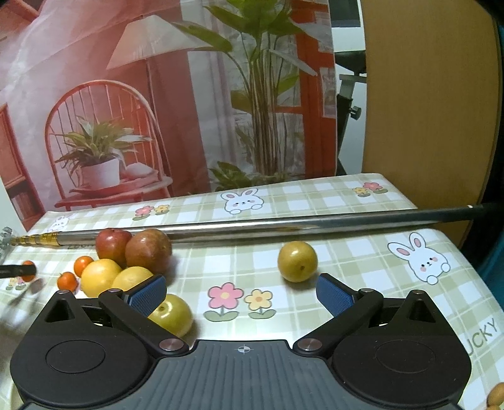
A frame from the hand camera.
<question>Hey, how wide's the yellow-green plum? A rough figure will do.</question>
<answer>5 centimetres</answer>
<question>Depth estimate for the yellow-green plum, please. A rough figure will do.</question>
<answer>25 centimetres</answer>
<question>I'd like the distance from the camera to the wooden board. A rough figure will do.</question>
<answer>31 centimetres</answer>
